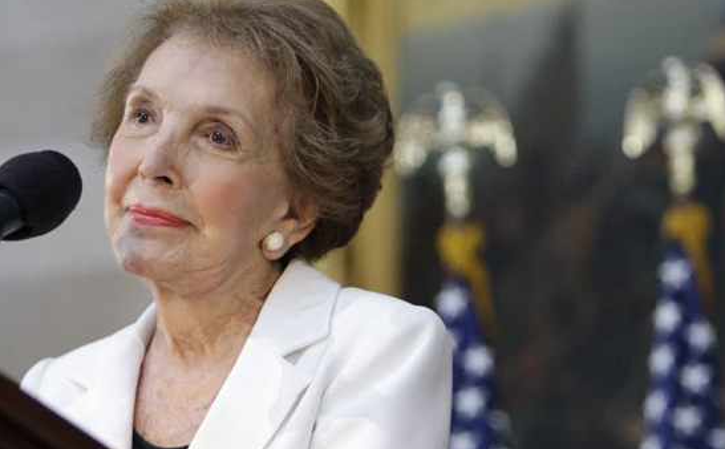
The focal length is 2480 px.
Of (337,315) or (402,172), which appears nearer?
(337,315)

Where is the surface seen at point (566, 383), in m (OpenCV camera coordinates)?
(1.12, 0.87, 13.59)

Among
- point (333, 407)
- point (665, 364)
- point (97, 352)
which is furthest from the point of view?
point (665, 364)

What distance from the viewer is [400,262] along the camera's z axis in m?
14.4

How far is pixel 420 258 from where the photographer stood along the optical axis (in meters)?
14.4

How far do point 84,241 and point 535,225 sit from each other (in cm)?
275

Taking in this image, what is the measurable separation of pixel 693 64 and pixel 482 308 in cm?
183

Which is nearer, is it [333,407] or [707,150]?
[333,407]

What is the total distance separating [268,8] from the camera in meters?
5.07

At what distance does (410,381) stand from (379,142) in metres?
0.94

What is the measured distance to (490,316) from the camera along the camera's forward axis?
1397 centimetres

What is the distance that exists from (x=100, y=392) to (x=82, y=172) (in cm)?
598

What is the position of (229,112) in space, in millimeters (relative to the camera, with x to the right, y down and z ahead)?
(-260, -219, 4837)

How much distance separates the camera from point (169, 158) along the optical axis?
15.4 ft

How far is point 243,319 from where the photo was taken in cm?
501

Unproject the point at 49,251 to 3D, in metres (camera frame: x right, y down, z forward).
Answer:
(-1.62, 0.14, 12.82)

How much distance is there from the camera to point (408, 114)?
14.4 meters

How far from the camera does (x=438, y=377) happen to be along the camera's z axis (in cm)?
454

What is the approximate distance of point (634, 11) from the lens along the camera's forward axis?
13.7 m

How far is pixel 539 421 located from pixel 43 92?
3.27 metres

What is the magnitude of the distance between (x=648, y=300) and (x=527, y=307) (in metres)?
0.85

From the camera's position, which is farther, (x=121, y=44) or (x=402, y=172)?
(x=402, y=172)

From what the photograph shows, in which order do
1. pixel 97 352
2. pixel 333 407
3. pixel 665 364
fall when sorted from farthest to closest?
1. pixel 665 364
2. pixel 97 352
3. pixel 333 407
